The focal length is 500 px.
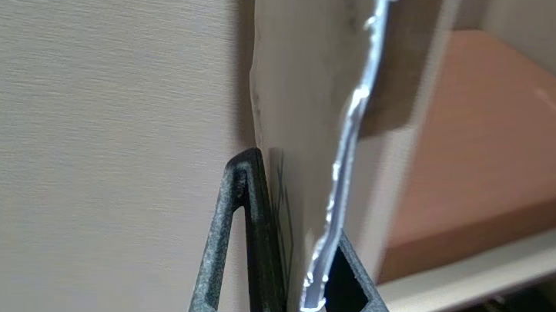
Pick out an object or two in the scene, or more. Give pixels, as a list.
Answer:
- thin sign (343, 155)

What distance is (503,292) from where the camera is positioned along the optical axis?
687mm

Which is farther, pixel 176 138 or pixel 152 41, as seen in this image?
pixel 176 138

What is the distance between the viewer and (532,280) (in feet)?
2.309

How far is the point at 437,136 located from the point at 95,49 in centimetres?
66.6

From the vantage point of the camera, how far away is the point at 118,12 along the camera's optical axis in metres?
0.163

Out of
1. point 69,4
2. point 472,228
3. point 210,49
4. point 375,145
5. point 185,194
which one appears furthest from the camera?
point 472,228

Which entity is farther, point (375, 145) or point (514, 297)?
point (514, 297)

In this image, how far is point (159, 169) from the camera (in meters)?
0.208

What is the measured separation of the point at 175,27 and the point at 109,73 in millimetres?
28

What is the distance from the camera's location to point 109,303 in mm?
245

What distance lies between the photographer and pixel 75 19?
15.7cm

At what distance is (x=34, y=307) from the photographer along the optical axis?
0.732 ft

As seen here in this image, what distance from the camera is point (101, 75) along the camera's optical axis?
0.172 m

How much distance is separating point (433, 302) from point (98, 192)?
0.556 m

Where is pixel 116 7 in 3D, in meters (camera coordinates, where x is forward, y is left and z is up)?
(0.161, 0.053, 0.048)

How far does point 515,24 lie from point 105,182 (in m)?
0.981

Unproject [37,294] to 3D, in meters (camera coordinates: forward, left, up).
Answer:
(0.219, 0.112, -0.064)
